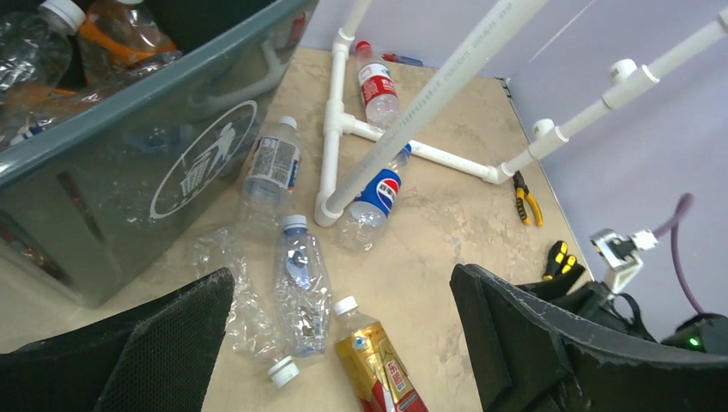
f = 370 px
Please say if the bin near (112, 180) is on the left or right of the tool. left
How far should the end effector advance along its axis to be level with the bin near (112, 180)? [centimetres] 5.8
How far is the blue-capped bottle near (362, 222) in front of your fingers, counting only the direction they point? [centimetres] 25.8
